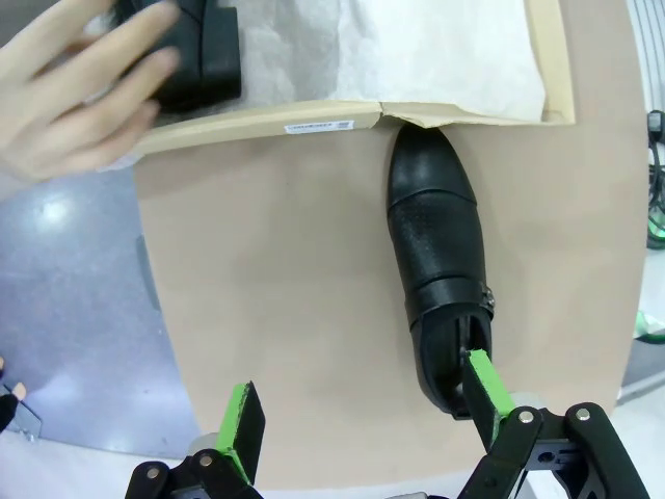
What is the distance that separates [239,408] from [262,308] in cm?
27.8

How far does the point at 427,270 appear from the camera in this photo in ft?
0.999

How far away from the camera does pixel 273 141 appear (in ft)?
1.130

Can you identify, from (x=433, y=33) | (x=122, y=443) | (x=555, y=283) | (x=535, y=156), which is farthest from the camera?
(x=122, y=443)

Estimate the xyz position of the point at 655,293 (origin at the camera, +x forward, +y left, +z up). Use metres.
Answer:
(0.463, -0.536, -0.063)

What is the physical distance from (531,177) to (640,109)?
199mm

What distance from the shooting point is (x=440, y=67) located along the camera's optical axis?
0.229 metres

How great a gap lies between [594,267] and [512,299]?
0.396 feet

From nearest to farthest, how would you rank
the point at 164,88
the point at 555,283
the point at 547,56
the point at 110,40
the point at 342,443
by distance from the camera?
1. the point at 110,40
2. the point at 164,88
3. the point at 547,56
4. the point at 555,283
5. the point at 342,443

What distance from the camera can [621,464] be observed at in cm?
6.3

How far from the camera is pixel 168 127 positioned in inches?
8.81

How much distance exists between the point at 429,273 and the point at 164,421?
175.0cm

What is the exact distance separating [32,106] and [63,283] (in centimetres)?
164.0

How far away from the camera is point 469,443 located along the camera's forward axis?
1.461 feet

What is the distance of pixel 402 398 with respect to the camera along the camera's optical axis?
42.1cm

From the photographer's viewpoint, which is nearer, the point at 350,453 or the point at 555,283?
the point at 555,283

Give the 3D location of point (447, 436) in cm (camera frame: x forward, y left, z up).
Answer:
(44.0, -14.8, -23.5)

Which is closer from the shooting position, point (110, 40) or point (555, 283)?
point (110, 40)

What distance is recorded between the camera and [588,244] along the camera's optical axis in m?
0.374

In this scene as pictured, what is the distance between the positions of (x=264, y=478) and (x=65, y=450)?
215.6cm

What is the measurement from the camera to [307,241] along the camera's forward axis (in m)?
0.371

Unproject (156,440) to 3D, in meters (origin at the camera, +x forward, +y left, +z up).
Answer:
(1.624, 0.908, -0.942)

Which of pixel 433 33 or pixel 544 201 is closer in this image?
pixel 433 33
